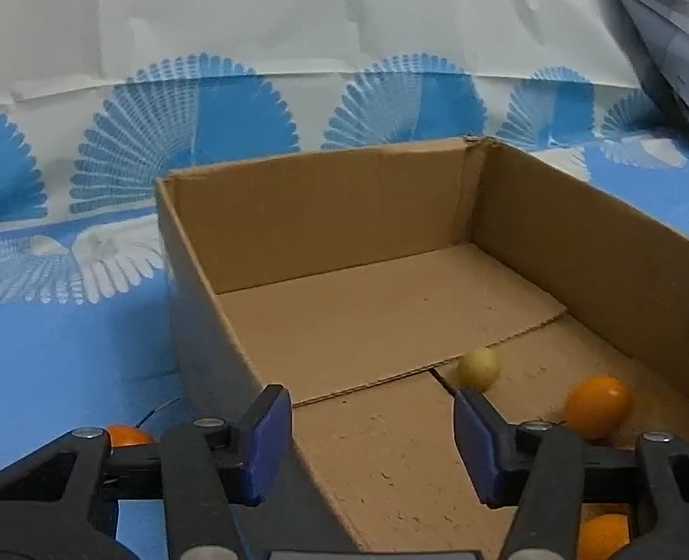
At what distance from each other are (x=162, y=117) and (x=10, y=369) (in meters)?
0.316

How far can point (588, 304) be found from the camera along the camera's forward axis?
1.317ft

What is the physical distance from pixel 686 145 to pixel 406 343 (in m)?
0.900

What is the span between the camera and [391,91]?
0.701 m

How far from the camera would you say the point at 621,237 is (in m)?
0.362

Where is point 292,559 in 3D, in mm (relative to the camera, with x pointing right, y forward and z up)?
(-7, 62, -34)

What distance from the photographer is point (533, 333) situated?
1.307 feet

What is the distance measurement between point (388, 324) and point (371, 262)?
8.5 cm

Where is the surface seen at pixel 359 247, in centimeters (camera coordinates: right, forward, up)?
(1.2, 46.4, 2.7)

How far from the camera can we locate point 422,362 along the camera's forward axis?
0.370 metres

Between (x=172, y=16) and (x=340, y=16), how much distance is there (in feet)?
0.695

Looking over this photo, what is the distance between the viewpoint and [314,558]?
62 mm

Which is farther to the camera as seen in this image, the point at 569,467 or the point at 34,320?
the point at 34,320

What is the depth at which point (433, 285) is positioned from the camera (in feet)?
1.478

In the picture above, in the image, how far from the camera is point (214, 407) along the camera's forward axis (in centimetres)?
26.1

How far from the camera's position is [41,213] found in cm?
52.2

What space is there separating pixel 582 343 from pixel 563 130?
24.72 inches

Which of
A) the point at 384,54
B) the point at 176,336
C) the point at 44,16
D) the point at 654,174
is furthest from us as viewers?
the point at 654,174

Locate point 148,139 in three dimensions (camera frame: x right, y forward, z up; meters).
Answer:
(-0.213, 0.561, 0.149)

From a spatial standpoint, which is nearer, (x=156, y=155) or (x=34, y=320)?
(x=34, y=320)

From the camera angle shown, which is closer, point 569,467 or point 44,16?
point 569,467

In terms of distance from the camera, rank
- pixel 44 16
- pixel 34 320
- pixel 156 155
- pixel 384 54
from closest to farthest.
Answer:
pixel 34 320
pixel 44 16
pixel 156 155
pixel 384 54

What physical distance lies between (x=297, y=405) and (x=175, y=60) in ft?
1.350
